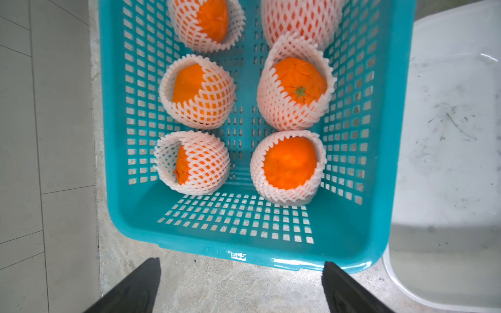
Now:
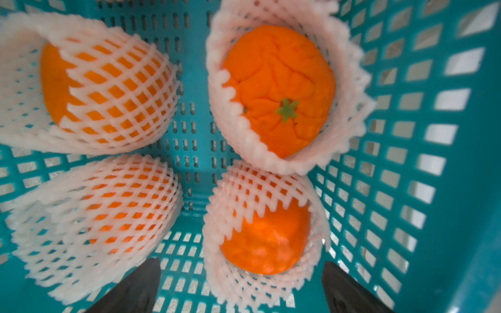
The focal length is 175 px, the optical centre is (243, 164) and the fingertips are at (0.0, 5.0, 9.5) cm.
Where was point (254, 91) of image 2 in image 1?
[283, 84]
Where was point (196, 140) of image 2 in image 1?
[241, 129]
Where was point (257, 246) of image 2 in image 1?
[285, 172]
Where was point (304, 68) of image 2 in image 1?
[308, 73]
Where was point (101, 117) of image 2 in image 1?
[207, 98]
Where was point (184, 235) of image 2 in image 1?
[229, 194]
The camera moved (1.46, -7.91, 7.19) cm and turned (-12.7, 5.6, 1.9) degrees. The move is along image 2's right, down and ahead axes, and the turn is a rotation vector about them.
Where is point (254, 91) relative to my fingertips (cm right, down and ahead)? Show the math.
Match in image 1: (283, 84)
Lens distortion: small, but non-square pixels can throw off triangulation
Depth by eye ~ 8.4 cm
Right of the camera ~ 0.5 cm
Down from the camera ~ -3.3 cm
Offset = (right, down, depth) - fingertips = (0.5, -3.3, 8.4) - (0.0, 5.0, 9.5) = (0.5, -8.3, -1.1) cm
Between the fingers? no
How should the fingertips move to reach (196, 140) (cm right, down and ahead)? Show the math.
Match in image 1: (241, 129)
Lens distortion: small
Without the rotation = (241, 129) rotated by (12.7, -5.6, -1.9) degrees = (221, 86)
Disparity in y = 86 - 140 = -54 px
Pixels from centre = 86 - 164 = -78 px
Depth = (focal length * move down - pixels from centre * move ahead) / disparity = (175 * (-7.91) - (-78) * 7.19) / (-54) = (-1384.25 - (-560.82)) / (-54) = -823.43 / (-54) = 15.2 cm
Right of the camera = (x - centre x) * depth / focal length = (196 - 243) * 15.2 / 175 = -4.1 cm
Down from the camera = (y - centre y) * depth / focal length = (140 - 164) * 15.2 / 175 = -2.1 cm
Offset = (right, down, depth) - fingertips = (-4.1, -2.1, 15.2) - (0.0, 5.0, 9.5) = (-4.1, -7.1, 5.7) cm
Between the fingers? no
